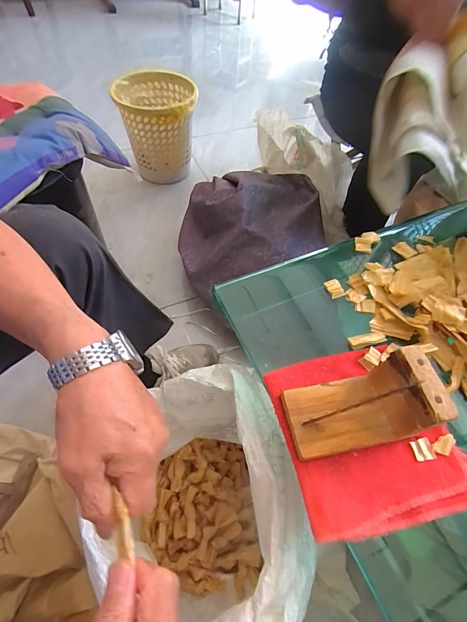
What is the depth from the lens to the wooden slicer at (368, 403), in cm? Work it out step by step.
Edge pixels: (291, 436), (441, 380)
Physical span across the line of sight ~ 13.4 cm
Span in pixels = sqrt((441 - 291)**2 + (436 - 380)**2) = 160 px
Focal length ~ 320 px
Depth = focal length * physical span / span in pixels = 320 * 13.4 / 160 = 26.8 cm
